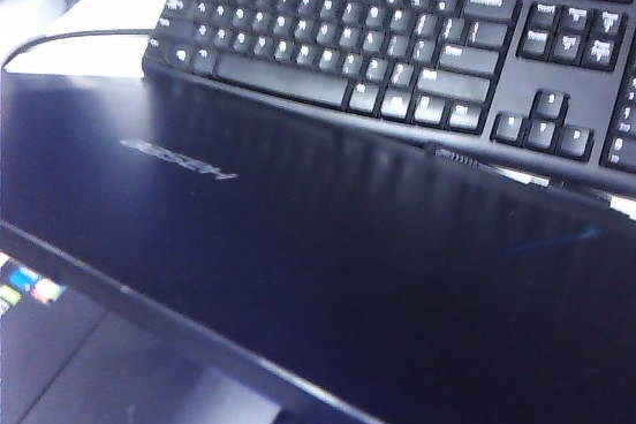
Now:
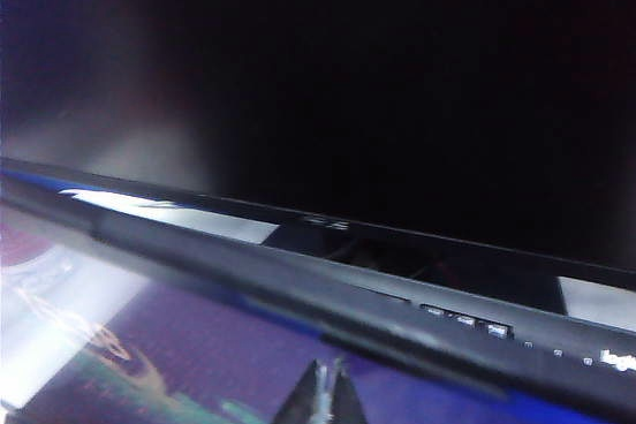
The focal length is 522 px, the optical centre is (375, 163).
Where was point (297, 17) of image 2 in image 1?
out of view
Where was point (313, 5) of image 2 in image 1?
out of view
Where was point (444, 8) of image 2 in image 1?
out of view
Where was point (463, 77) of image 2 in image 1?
out of view
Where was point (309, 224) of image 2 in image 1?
out of view
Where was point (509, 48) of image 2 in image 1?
out of view
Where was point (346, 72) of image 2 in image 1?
out of view
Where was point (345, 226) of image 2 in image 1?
out of view
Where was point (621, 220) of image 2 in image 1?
out of view
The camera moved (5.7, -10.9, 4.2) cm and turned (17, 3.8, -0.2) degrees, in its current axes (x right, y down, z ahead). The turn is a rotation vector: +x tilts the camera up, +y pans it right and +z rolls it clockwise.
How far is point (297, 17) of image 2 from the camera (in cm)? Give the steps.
In image 1: out of view, so can't triangulate
Estimated depth ~ 21.4 cm
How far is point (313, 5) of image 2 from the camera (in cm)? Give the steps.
In image 1: out of view, so can't triangulate
Estimated depth ~ 20.8 cm
